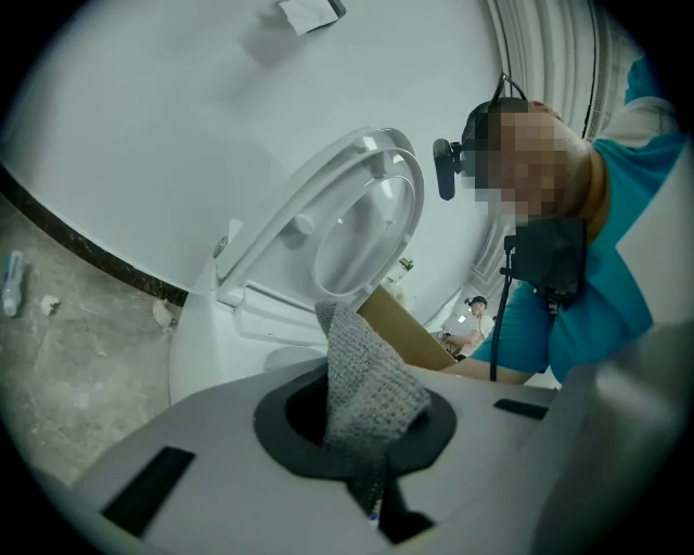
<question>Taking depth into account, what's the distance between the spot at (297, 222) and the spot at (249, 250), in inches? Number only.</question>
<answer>3.3</answer>
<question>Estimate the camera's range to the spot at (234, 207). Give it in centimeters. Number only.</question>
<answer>43.6</answer>
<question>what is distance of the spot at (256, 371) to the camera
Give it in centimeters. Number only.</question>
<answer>20.0</answer>
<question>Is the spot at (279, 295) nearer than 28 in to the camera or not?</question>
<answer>yes</answer>
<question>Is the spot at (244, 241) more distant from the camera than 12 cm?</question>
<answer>yes</answer>
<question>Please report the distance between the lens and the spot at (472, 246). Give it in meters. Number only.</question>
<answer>2.085</answer>
